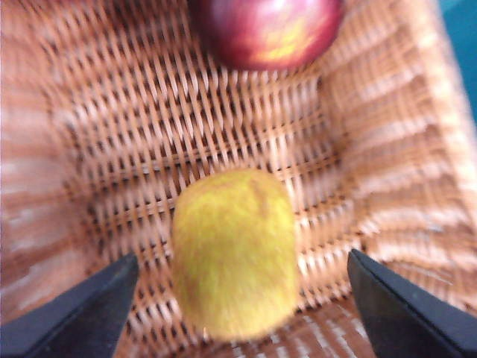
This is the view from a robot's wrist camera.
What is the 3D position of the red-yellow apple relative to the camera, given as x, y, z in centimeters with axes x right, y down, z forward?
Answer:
(0.8, -5.9, 13.4)
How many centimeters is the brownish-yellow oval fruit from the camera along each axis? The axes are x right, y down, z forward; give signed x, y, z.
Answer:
(-0.3, 2.8, 12.6)
